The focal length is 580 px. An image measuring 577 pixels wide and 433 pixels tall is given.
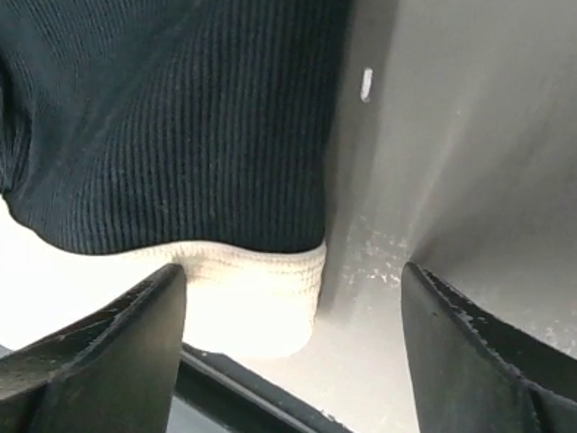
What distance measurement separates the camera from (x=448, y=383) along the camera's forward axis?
0.10 m

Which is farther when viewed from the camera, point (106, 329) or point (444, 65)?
point (444, 65)

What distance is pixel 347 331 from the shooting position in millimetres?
172

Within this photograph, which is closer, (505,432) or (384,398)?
(505,432)

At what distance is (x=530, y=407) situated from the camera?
67 mm

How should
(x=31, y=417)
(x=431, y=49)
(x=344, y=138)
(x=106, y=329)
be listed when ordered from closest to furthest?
(x=31, y=417), (x=106, y=329), (x=431, y=49), (x=344, y=138)

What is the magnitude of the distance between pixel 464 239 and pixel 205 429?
151 millimetres

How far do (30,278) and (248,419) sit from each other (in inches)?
4.14

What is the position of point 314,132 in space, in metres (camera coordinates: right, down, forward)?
(0.006, -0.020, 0.135)

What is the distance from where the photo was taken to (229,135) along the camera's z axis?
0.13 meters

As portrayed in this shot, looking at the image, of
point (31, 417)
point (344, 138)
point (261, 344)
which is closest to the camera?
point (31, 417)

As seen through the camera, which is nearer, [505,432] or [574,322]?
[505,432]

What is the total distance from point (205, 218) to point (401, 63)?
60 millimetres

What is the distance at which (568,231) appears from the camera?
4.86 inches

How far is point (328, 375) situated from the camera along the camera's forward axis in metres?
0.19

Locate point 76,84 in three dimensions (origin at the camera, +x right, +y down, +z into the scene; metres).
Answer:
(-0.057, -0.036, 0.155)

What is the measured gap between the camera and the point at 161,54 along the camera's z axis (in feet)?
0.44

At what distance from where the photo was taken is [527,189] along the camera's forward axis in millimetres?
123

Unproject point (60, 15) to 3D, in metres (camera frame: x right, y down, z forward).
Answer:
(-0.058, -0.052, 0.146)

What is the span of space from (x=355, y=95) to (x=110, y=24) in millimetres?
63

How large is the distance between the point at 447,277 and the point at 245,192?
0.06 m

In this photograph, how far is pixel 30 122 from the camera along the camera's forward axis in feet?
0.58

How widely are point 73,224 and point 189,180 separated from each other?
0.119ft
